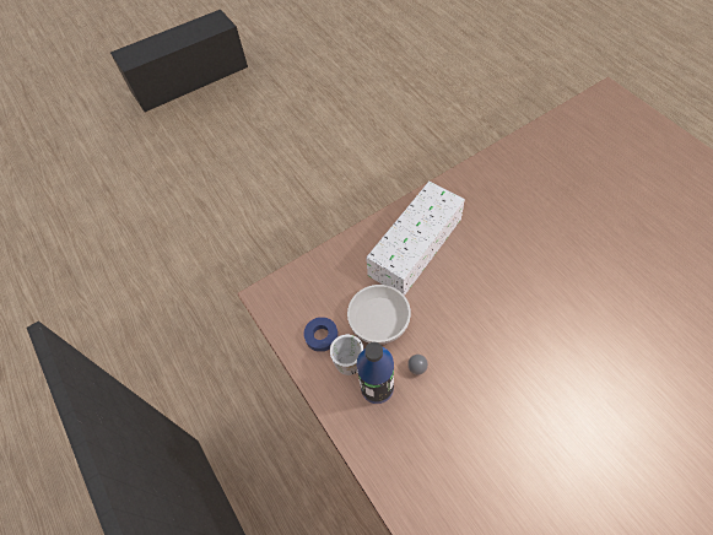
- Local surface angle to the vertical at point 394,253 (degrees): 90 deg
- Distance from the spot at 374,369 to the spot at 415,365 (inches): 5.9 in
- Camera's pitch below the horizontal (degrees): 59 deg
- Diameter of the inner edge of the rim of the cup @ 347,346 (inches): 2.2 in
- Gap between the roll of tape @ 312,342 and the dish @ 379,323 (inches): 1.1 in
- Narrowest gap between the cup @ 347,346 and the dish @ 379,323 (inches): 0.6 in
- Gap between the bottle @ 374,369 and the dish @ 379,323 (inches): 1.8 in
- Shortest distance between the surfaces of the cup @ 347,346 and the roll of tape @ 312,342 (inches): 0.7 in
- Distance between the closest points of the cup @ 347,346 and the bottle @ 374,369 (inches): 0.5 in
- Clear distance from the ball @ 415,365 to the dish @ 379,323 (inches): 1.8 in
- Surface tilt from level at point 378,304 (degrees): 1 deg
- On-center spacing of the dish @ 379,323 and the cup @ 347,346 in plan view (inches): 4.3 in
